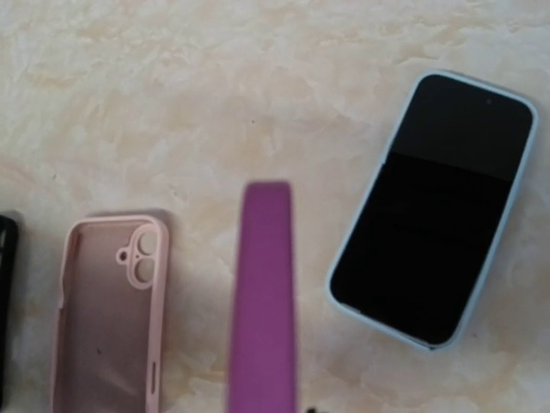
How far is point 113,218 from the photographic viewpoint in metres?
0.284

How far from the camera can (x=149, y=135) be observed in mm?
298

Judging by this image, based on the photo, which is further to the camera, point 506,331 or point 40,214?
point 40,214

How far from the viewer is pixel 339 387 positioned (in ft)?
0.728

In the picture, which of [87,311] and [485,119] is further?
[87,311]

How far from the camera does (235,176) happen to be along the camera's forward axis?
0.893 ft

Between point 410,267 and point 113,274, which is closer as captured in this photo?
point 410,267

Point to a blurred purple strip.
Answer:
[262, 301]

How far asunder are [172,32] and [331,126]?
6.03 inches

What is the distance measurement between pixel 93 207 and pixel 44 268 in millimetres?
57

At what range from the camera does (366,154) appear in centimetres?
25.4

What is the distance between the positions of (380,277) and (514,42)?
0.575 ft

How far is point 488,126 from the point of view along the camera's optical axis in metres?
0.228

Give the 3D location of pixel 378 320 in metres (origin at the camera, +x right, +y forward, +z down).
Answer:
(0.055, 0.216, 0.058)

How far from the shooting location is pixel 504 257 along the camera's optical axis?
0.218m

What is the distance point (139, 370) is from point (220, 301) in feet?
0.221

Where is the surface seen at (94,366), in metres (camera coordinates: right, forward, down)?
(-0.113, 0.260, 0.103)

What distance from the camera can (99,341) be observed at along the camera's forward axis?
0.264 m
